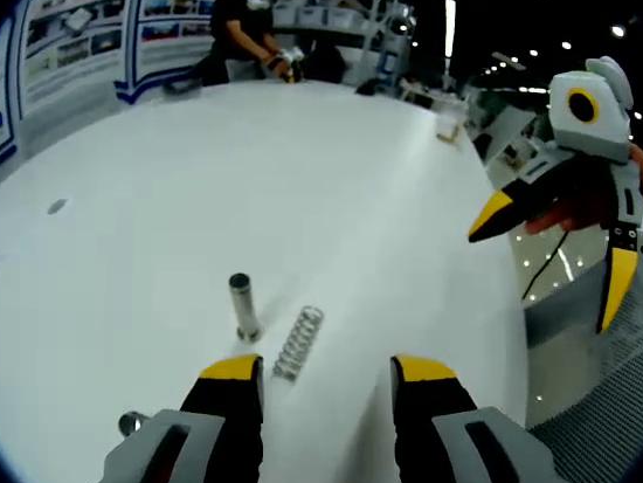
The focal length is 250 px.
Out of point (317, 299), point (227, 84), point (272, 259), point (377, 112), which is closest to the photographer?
point (317, 299)

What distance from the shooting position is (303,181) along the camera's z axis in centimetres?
31.2

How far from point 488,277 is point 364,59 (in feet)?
7.082

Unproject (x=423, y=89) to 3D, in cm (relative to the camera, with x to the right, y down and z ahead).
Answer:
(235.9, -351.9, 461.4)

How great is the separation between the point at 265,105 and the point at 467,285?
67.6 centimetres

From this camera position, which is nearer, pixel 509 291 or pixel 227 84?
pixel 509 291

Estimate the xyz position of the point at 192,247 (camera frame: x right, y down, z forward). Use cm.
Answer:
(-11.6, 0.5, 20.2)

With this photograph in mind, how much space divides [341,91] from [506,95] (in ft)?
19.279

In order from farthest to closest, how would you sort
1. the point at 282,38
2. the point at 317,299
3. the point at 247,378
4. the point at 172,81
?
the point at 282,38, the point at 172,81, the point at 317,299, the point at 247,378

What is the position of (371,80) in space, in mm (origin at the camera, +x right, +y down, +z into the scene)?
(277, -906, 1163)

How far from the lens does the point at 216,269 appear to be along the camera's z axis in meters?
0.189

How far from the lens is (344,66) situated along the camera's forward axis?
1785 millimetres

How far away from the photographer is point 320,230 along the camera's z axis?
0.245 m

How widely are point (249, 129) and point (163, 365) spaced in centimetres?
45.2

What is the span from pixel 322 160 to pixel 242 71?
1.175 meters

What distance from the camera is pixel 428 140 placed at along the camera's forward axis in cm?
61.9

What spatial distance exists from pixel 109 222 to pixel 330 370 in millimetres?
271

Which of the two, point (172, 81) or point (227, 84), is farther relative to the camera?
point (172, 81)

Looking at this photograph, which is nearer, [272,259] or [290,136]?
[272,259]

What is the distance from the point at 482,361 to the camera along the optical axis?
15.4 centimetres

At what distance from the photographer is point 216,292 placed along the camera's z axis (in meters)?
0.173

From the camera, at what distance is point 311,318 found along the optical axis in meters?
0.164

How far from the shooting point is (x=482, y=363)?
0.153m
